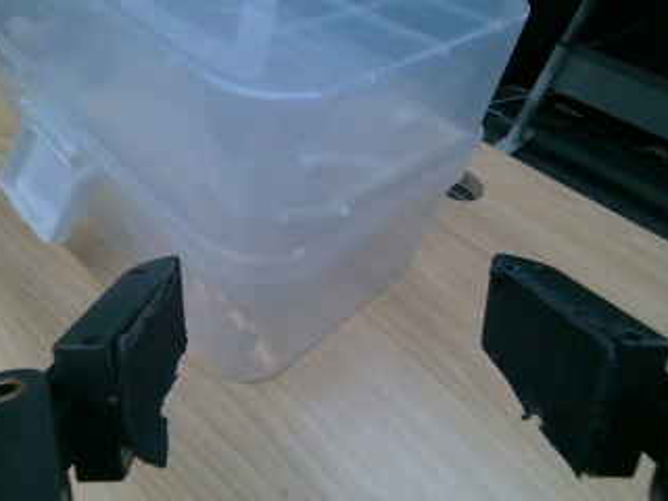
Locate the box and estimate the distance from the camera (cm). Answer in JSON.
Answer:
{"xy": [272, 157], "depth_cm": 14.7}

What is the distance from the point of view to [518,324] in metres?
0.088

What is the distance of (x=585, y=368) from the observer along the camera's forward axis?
0.072 meters

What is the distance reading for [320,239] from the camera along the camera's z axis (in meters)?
0.195

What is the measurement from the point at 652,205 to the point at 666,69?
1.444 ft

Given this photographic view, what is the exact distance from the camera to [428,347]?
296 millimetres

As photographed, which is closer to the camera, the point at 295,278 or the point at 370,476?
the point at 295,278

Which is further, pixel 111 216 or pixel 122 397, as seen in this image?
pixel 111 216

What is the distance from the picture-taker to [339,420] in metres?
0.253

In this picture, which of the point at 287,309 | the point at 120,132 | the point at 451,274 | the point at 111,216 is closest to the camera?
the point at 120,132

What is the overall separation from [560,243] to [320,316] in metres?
0.239

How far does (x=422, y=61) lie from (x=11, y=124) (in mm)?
367

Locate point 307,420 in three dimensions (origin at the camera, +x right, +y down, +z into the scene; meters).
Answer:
(-0.015, 0.094, 0.249)

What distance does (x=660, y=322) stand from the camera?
13.79 inches

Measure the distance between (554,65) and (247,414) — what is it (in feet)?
5.214

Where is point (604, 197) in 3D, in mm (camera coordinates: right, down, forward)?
(917, -182, 1622)

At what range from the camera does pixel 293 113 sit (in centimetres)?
13.9

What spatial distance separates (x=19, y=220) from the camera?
300mm

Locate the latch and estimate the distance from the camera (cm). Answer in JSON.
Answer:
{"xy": [40, 186], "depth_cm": 23.7}
